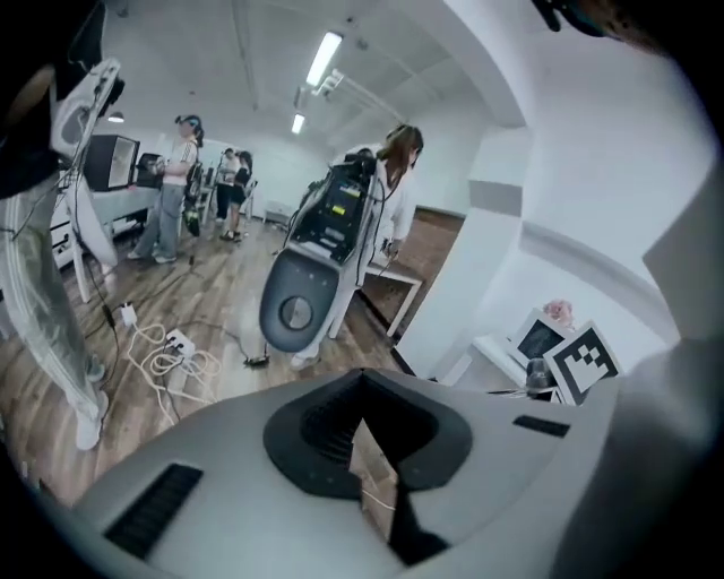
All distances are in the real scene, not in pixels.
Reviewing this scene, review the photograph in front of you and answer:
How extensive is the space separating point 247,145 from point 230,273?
4.276 m

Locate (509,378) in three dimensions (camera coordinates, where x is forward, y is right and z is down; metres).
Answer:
(0.504, 0.596, 0.370)

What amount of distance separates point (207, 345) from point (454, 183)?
2.371m

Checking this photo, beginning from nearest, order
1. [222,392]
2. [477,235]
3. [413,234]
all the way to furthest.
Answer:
[222,392] < [477,235] < [413,234]

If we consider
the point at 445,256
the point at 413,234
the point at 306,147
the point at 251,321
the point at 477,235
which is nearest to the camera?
the point at 477,235

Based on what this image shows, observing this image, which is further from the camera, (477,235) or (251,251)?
(251,251)

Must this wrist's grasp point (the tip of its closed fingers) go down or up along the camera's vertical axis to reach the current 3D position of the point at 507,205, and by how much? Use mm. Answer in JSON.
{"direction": "up", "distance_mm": 579}

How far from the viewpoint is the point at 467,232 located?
1.135 meters

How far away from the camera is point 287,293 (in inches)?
29.75

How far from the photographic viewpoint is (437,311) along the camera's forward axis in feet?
4.202

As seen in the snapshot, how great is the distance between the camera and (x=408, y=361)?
4.665 ft

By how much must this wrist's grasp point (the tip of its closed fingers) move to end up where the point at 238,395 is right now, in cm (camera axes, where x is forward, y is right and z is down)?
(61.1, -67.5, 54.5)

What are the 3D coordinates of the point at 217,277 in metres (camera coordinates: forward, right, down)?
(1.569, -1.575, -0.092)

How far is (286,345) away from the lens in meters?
0.731

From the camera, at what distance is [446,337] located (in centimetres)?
117.9

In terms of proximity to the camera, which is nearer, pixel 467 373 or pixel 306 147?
pixel 467 373

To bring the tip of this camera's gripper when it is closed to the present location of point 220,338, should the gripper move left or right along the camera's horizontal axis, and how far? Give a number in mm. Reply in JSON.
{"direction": "left", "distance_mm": 996}

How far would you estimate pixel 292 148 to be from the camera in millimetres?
3832

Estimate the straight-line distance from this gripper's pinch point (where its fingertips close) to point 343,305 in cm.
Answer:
129.2

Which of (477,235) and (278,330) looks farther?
(477,235)

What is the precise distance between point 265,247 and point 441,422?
3632mm

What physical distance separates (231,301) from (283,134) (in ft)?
16.200

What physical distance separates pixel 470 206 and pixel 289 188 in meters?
4.873

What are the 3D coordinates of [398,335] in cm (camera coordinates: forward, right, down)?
(182.2, 42.4, 54.6)

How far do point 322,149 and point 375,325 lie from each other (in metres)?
4.978

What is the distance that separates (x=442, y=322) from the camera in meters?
1.223

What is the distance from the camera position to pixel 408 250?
1.905 meters
